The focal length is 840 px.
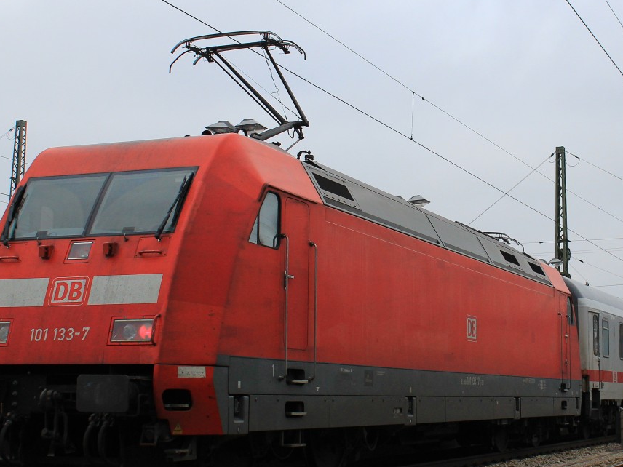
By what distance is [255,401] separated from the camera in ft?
27.0

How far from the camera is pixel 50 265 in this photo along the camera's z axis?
8.46 meters

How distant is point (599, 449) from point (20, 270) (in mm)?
12812

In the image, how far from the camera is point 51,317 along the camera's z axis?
8.12 meters

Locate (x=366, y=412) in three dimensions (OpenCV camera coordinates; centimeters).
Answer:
(66, 216, 1013)

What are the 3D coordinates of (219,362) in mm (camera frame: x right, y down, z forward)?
(-849, 1194, 7820)

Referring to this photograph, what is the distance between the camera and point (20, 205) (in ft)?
30.0

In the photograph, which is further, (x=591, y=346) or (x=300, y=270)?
(x=591, y=346)

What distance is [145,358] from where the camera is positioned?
7.56 metres

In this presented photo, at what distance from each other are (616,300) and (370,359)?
13875mm

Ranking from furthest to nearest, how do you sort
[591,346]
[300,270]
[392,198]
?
1. [591,346]
2. [392,198]
3. [300,270]

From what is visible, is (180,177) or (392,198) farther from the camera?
(392,198)

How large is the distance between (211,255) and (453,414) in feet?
18.9

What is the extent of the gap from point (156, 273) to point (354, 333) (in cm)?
304

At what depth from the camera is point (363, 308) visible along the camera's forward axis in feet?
33.8

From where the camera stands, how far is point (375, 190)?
37.5ft

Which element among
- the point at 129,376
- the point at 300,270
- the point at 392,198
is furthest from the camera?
the point at 392,198

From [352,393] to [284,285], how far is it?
1.84m

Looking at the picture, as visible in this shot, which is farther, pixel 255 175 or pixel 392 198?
pixel 392 198

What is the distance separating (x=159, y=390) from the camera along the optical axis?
7.53 meters

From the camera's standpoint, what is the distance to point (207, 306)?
7.88 metres

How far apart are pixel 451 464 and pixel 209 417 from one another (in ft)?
20.4

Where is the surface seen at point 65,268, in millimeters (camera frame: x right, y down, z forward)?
(-2402, 339, 8361)
